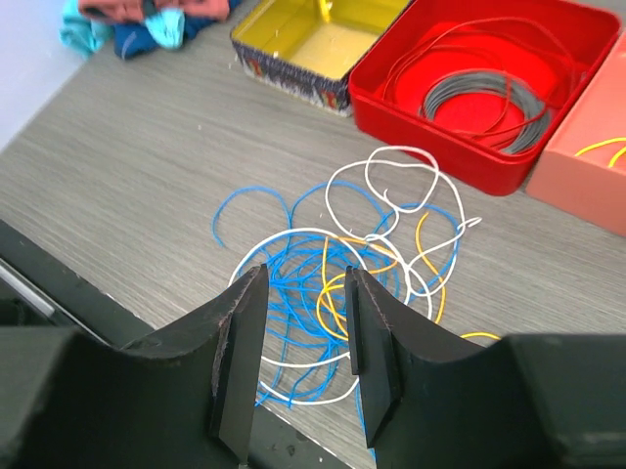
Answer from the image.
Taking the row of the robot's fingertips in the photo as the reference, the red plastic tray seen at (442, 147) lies above it.
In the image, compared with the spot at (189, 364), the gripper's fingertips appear higher.
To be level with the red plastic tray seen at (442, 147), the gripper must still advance 194 mm.
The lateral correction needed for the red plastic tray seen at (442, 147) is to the right.
